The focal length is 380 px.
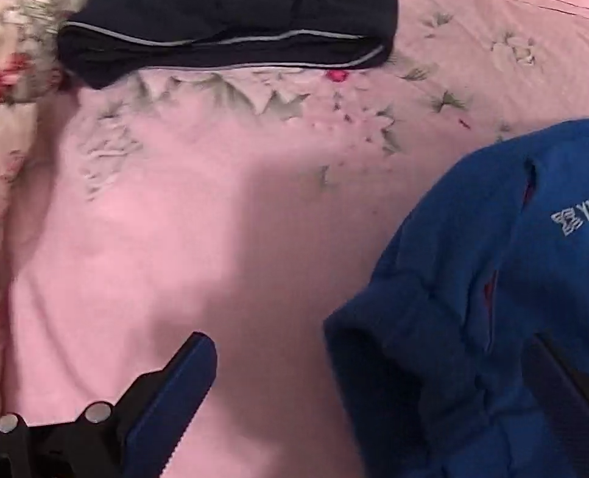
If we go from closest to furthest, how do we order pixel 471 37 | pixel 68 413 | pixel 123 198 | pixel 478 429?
pixel 478 429 → pixel 68 413 → pixel 123 198 → pixel 471 37

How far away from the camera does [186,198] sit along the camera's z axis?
0.650 ft

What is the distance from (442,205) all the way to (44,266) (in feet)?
0.733

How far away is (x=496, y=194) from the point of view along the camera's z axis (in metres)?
0.158

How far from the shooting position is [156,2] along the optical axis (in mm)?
210

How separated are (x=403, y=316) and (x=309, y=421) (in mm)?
65

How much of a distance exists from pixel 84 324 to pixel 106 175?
8.8 centimetres

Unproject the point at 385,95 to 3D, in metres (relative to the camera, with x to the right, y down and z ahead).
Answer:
(0.054, -0.090, 0.217)

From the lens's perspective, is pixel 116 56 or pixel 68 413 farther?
pixel 116 56

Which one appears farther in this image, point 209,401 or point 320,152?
point 320,152

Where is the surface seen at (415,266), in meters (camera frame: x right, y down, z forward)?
(0.050, 0.011, 0.149)

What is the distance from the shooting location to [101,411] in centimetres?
7.4

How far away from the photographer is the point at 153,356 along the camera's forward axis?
0.551ft

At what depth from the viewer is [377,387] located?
0.142 metres

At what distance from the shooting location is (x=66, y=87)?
0.824ft

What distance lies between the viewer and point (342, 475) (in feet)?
0.465

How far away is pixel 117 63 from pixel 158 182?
105 millimetres

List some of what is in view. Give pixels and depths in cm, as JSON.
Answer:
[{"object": "waistband", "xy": [403, 371], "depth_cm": 13.7}]
